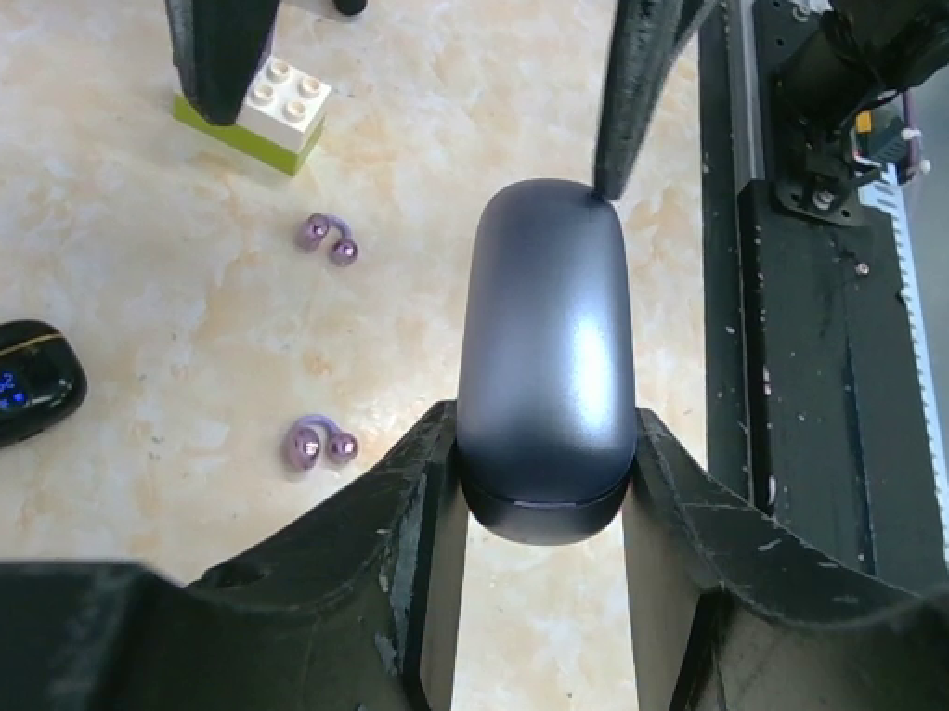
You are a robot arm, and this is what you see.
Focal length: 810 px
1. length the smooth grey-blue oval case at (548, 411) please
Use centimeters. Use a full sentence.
In the real world, the longest dimension of the smooth grey-blue oval case at (548, 411) is about 5.8 cm.
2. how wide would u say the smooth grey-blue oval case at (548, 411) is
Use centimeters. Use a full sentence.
The span of the smooth grey-blue oval case at (548, 411) from edge to edge is 2.6 cm.
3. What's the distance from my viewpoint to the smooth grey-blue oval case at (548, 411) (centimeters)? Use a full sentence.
The photo places the smooth grey-blue oval case at (548, 411) at a depth of 11.1 cm.
